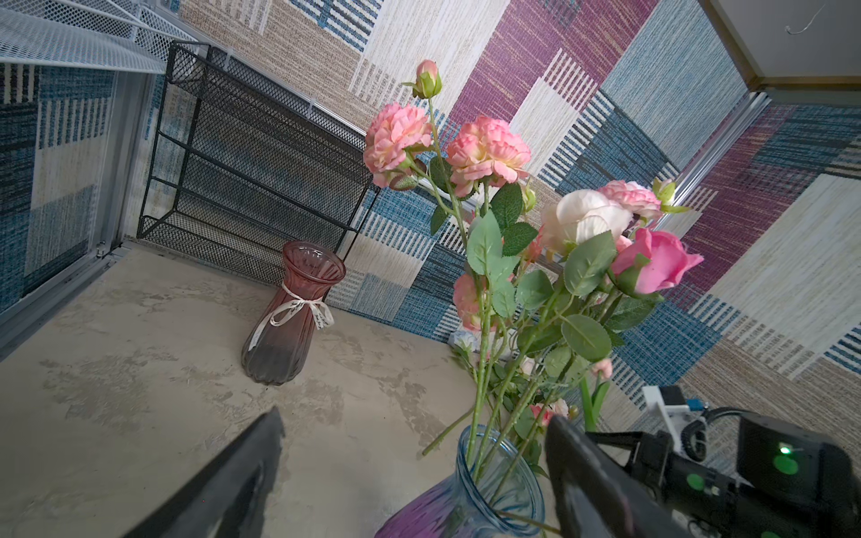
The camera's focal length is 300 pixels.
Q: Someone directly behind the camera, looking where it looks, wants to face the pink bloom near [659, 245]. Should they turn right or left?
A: right
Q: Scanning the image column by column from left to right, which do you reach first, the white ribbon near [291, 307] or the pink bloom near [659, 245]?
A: the white ribbon
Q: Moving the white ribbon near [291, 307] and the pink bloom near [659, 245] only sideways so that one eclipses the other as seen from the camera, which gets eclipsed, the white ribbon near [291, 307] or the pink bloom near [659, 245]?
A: the white ribbon
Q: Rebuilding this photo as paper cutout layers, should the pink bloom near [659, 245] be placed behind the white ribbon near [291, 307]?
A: no
